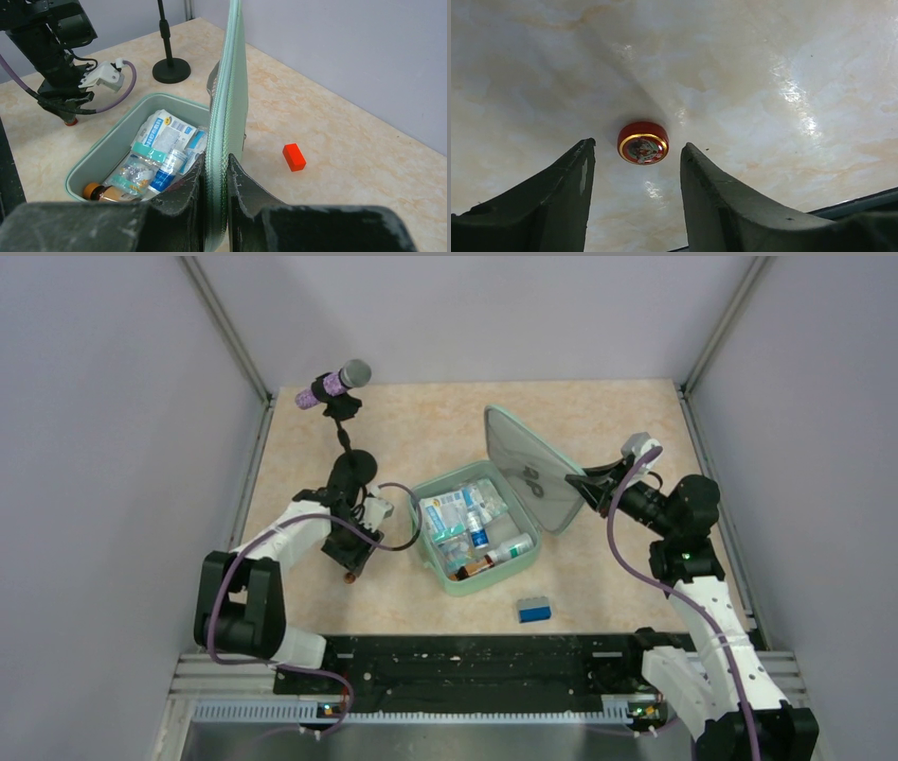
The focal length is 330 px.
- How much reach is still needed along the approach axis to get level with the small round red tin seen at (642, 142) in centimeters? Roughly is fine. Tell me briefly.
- 1 cm.
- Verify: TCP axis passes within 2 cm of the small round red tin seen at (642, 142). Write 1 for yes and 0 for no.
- 1
